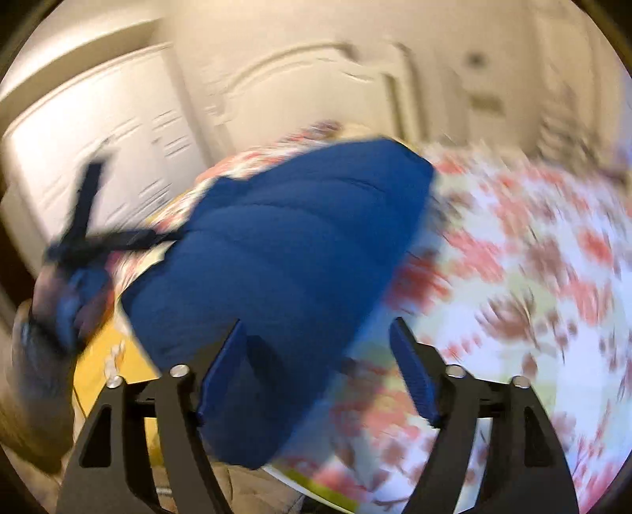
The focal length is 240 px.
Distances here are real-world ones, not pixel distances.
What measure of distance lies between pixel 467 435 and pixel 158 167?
7.988 ft

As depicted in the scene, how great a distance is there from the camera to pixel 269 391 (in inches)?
4.87

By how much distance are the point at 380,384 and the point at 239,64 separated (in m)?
1.937

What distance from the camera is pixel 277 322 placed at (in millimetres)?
142

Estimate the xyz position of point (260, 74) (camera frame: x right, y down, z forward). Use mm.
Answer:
(-375, -1199, 1191)

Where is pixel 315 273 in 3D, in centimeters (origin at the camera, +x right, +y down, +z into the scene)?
(-0.2, 0.8, 16.1)

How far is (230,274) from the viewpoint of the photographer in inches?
6.20

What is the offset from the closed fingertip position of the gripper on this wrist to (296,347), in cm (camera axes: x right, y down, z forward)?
(-1.4, 1.4, 0.8)

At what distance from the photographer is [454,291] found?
0.205 metres

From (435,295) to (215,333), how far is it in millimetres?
189

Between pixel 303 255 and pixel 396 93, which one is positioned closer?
pixel 303 255

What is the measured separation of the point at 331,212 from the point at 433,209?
19.9cm

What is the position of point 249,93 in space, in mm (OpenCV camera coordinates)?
(-478, -1153, 1339)

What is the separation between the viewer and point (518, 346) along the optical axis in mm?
141

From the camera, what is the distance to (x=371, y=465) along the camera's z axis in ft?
0.386

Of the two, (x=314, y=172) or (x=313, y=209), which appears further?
(x=314, y=172)

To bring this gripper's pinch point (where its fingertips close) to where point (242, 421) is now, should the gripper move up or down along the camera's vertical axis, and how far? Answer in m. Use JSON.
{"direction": "down", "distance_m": 0.055}

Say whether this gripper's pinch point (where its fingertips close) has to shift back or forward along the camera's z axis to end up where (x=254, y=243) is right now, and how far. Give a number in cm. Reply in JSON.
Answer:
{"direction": "forward", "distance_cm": 4.2}

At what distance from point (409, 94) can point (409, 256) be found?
1.073m

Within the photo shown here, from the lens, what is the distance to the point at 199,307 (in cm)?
14.5

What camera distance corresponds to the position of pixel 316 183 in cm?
21.8

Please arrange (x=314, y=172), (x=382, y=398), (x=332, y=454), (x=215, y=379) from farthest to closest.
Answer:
(x=314, y=172) > (x=382, y=398) > (x=332, y=454) > (x=215, y=379)

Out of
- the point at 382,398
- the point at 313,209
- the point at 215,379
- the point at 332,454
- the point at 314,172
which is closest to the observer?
the point at 215,379

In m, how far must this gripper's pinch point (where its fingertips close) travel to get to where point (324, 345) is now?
0.022

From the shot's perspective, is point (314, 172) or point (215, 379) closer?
point (215, 379)

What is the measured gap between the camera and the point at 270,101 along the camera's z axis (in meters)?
1.320

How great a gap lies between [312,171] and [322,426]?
23.3cm
